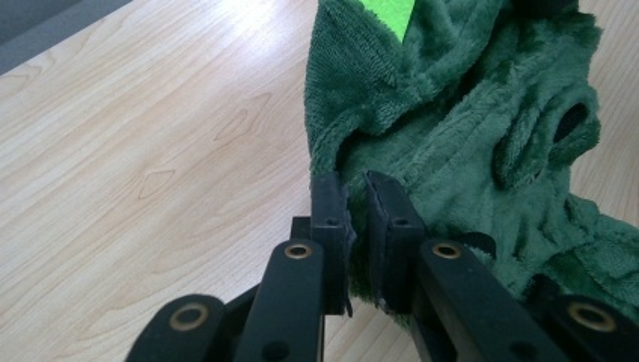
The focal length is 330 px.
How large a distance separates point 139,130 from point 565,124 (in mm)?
272

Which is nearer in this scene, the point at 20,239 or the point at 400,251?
the point at 400,251

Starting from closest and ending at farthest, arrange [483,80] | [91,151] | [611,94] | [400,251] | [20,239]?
[400,251]
[483,80]
[20,239]
[91,151]
[611,94]

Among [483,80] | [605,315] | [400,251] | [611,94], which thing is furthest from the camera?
[611,94]

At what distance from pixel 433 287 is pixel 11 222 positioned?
0.286m

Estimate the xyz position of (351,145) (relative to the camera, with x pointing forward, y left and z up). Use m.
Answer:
(0.106, -0.010, 0.012)

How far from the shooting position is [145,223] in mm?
225

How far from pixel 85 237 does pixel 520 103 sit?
26.2 cm

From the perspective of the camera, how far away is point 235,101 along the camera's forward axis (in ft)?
0.883

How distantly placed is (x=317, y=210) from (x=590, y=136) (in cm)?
11.5

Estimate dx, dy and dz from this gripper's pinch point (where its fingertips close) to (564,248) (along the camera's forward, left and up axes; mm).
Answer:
(11, -84, -18)

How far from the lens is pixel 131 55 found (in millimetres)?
290

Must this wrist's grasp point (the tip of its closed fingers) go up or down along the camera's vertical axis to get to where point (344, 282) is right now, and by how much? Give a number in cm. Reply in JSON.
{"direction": "down", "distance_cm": 1.7}

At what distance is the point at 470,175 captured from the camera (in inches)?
4.04

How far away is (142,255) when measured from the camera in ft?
0.707

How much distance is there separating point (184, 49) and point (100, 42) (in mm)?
79

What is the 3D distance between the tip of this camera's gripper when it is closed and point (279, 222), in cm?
12.0

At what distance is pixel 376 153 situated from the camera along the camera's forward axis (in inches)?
4.08

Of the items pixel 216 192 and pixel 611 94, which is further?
pixel 611 94

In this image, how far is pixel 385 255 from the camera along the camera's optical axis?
0.077 meters

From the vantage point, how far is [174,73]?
11.09 inches

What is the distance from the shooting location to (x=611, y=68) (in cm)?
28.3

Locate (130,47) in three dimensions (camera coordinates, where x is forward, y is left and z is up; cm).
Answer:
(29.4, 17.2, 12.1)

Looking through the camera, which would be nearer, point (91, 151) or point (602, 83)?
point (91, 151)

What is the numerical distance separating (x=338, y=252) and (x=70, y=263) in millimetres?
220

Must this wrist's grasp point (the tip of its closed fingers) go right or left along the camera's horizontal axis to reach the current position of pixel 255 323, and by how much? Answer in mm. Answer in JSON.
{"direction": "left", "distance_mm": 20}

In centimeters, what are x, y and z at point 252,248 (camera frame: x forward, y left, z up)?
(21.8, 4.5, -4.4)
